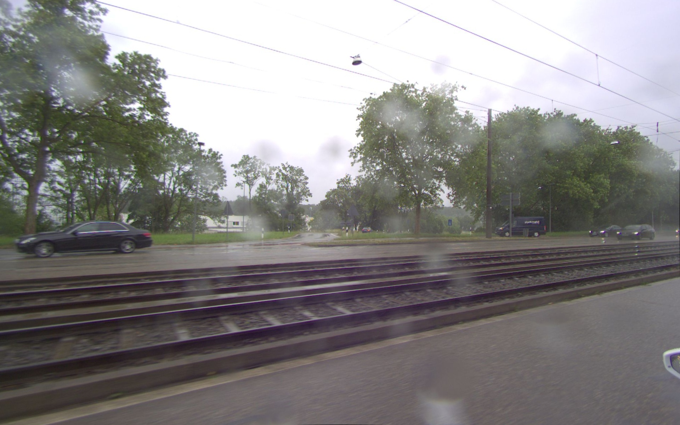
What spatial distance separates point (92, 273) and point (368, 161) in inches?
1050

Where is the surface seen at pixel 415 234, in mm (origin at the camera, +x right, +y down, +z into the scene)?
(5929, 1567, 28408)

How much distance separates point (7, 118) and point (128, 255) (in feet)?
53.9

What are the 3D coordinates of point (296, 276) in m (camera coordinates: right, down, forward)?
(-1.25, 1.60, 9.48)

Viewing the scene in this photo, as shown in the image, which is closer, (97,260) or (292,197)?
(97,260)

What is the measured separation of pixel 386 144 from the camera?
32.0 m

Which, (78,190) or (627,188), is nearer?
(78,190)

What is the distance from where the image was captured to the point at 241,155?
66.8 m

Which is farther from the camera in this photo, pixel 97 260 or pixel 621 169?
pixel 621 169

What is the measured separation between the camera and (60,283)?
7604 mm

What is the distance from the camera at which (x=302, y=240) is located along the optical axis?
22.6 metres

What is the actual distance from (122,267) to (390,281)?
7588 millimetres

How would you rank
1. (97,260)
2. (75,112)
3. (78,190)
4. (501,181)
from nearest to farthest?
(97,260), (75,112), (78,190), (501,181)

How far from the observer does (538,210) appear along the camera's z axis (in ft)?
180

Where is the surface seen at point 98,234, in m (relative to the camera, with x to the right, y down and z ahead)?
(-10.58, 0.82, 15.15)

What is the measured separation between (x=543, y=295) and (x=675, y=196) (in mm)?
82365

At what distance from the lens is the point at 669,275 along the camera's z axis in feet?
29.7

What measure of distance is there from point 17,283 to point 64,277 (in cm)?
76

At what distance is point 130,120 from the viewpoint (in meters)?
21.0

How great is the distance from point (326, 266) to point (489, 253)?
7706 millimetres

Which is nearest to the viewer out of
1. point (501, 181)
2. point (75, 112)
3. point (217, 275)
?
point (217, 275)

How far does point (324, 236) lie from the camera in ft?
78.2

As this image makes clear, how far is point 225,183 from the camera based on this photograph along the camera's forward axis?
164 feet
